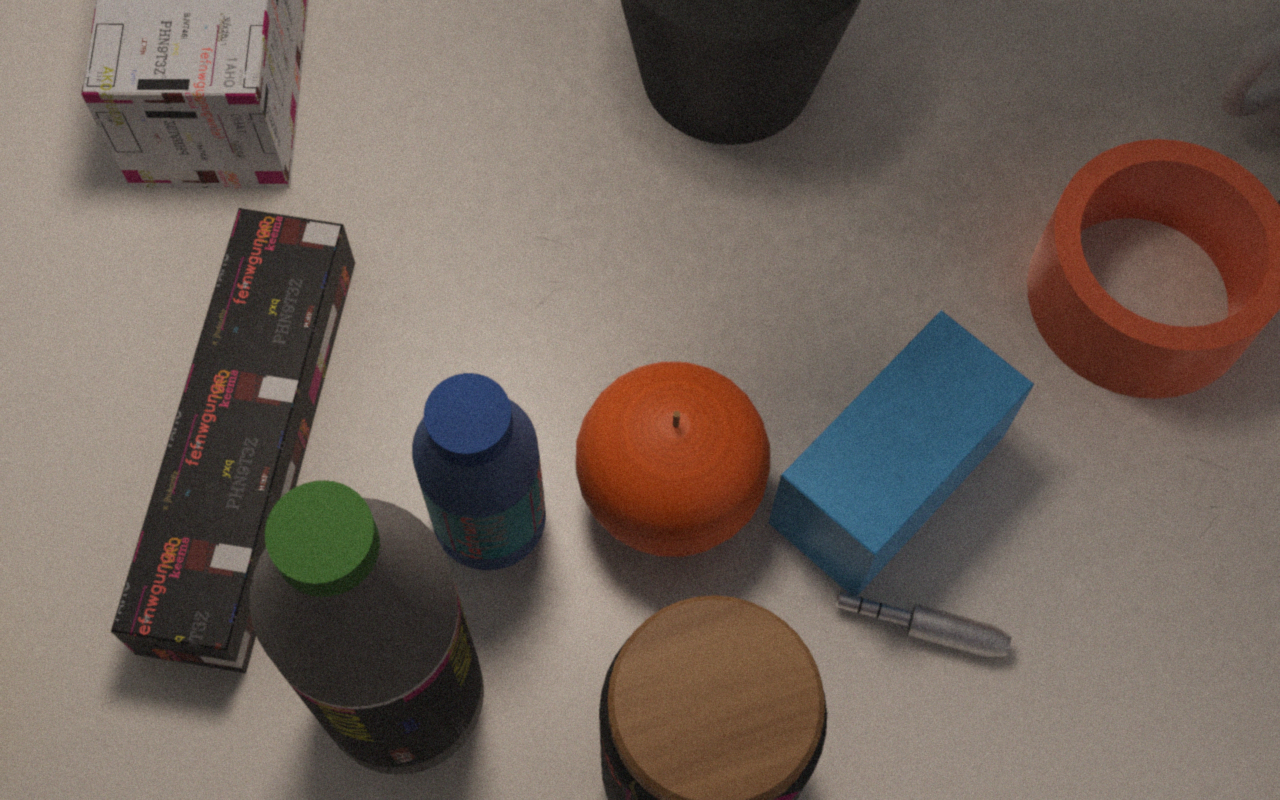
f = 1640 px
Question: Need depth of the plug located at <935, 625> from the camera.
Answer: 0.632 m

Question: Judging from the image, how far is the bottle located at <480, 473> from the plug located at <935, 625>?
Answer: 0.190 m

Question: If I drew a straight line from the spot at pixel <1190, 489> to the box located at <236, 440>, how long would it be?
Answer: 0.383 m

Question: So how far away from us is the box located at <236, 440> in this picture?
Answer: 0.633 m

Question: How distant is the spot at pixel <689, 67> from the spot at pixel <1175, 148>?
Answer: 0.204 m

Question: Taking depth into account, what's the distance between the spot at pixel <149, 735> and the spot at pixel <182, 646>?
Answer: 0.044 m

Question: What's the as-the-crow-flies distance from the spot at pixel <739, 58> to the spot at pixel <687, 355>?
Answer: 0.125 m

